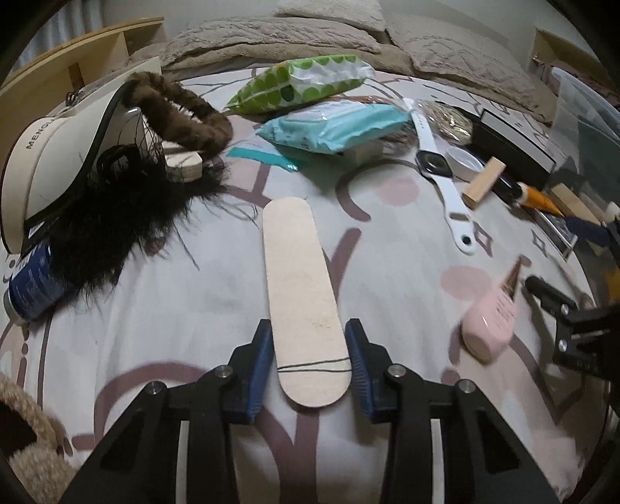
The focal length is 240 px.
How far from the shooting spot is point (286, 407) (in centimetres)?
10.2

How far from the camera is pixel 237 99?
0.276 meters

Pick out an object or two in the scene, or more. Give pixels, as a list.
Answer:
- cream visor (50, 163)
- blue can (33, 282)

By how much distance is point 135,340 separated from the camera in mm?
113

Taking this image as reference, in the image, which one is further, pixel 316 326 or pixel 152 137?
pixel 152 137

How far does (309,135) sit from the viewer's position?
17.8 centimetres

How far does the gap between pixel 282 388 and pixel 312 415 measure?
0.79 inches

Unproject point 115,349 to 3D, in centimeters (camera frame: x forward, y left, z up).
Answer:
(10.7, 12.0, -5.2)

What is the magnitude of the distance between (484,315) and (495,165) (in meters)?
0.204

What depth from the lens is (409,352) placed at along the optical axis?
11.6 centimetres

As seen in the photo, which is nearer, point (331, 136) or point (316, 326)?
point (316, 326)

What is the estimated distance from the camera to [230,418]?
64 millimetres

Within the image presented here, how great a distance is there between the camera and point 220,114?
0.850 ft

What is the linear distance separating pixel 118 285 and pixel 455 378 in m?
0.226

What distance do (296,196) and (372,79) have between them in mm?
445

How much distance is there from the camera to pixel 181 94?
22.1cm

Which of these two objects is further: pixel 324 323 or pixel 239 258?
pixel 239 258

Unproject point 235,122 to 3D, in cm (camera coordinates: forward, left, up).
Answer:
(28.1, 10.1, 20.2)
